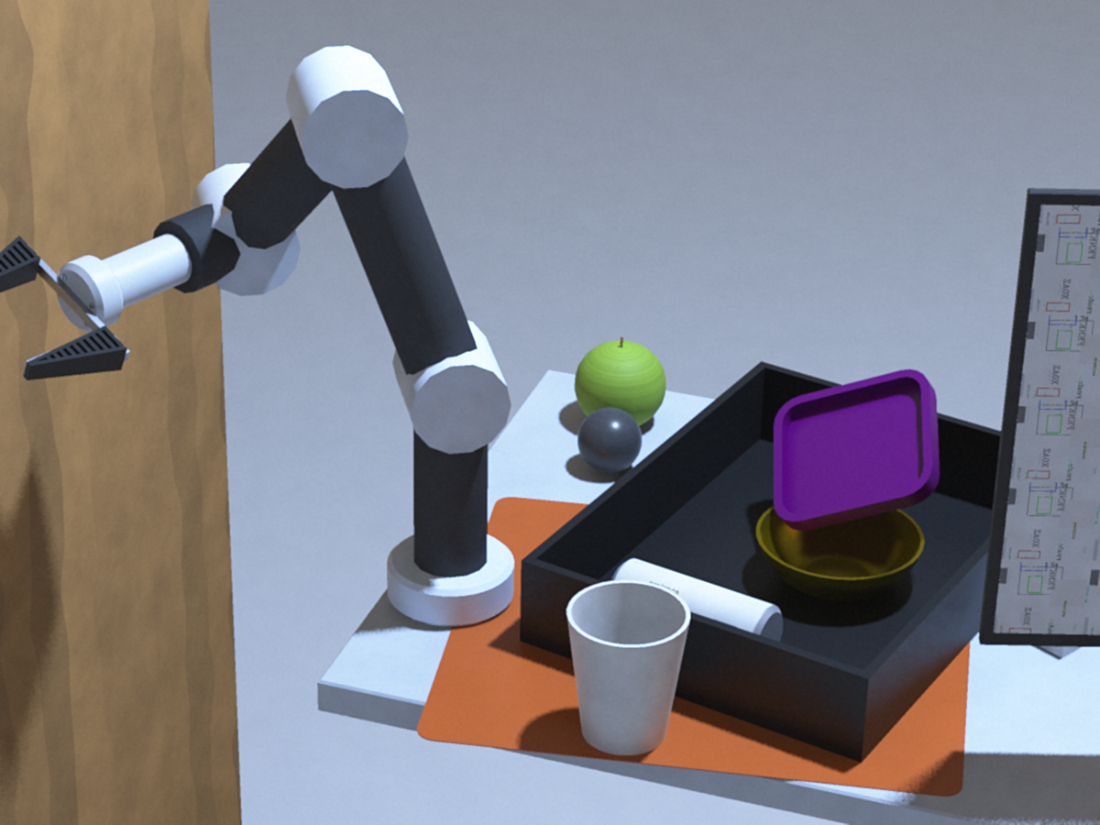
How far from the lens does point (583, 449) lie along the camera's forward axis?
2.48 meters

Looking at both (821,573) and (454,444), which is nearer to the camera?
(454,444)

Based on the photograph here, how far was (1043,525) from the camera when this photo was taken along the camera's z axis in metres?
2.06

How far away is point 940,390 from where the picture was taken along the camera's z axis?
14.013 ft

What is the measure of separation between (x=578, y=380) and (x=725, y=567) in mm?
272

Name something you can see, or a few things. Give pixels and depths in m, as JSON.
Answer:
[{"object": "cup", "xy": [626, 662], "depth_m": 2.076}, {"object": "tray", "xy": [855, 450], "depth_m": 2.356}]

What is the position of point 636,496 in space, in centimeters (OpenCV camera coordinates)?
(7.1, 6.9, 235.9)

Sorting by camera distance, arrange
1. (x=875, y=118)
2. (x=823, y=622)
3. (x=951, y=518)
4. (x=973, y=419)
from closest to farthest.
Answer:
(x=823, y=622), (x=951, y=518), (x=973, y=419), (x=875, y=118)

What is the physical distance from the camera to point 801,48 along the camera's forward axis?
547.8 cm

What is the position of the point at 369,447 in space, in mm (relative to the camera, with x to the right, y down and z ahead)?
(-257, 50, 4085)

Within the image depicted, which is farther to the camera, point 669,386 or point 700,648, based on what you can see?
point 669,386

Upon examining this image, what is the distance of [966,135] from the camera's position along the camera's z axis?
16.804ft

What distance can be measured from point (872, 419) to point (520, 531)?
1.016ft

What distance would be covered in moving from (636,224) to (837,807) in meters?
2.73

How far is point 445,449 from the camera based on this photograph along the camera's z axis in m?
2.21

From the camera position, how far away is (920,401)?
235.1 centimetres

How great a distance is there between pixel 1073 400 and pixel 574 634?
0.40 m

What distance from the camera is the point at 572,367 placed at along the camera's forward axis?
4313 mm
